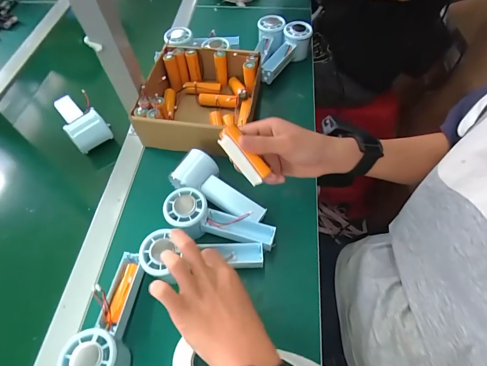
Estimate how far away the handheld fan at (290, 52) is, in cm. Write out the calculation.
Edge pixels: (304, 21), (268, 84)
Actual span ≈ 14.6 cm
Apparent span = √((304 - 268)² + (84 - 21)²) = 73 px
Focal length ≈ 300 px
Depth = focal length · actual span / apparent span = 300 · 14.6 / 73 = 60.0 cm
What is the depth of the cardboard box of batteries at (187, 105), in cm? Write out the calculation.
Edge pixels: (130, 113), (254, 113)
Actual span ≈ 22.3 cm
Apparent span = 254 - 130 = 124 px
Depth = focal length · actual span / apparent span = 300 · 22.3 / 124 = 54.0 cm
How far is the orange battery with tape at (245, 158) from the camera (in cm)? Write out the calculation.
Edge pixels: (222, 130), (263, 181)
Actual span ≈ 7.6 cm
Apparent span = √((263 - 222)² + (181 - 130)²) = 65 px
Depth = focal length · actual span / apparent span = 300 · 7.6 / 65 = 35.1 cm
